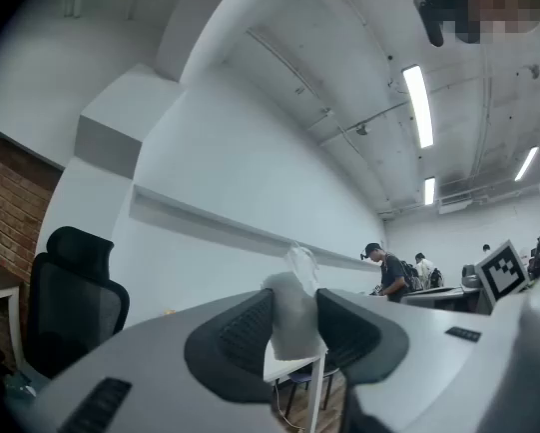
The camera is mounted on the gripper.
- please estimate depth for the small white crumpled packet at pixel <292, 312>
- Approximately 0.1 meters
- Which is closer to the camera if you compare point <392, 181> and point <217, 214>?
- Point <217, 214>
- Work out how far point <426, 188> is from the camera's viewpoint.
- Approximately 2.1 meters
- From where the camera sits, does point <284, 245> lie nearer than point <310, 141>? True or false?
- True
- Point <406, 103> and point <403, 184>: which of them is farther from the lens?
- Point <403, 184>
